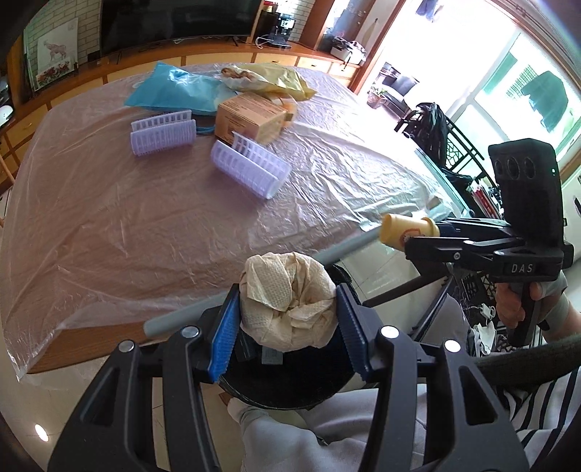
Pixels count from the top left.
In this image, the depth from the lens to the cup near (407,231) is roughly 5.9 inches.
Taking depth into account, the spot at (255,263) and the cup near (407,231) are 4.5 inches apart.
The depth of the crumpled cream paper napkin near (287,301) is 4.3 inches.
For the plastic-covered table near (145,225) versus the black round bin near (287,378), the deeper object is the black round bin.
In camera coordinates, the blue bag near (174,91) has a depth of 7.7 inches.
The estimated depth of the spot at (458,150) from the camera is 63.2 inches.
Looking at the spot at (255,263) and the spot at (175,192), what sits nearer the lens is the spot at (255,263).
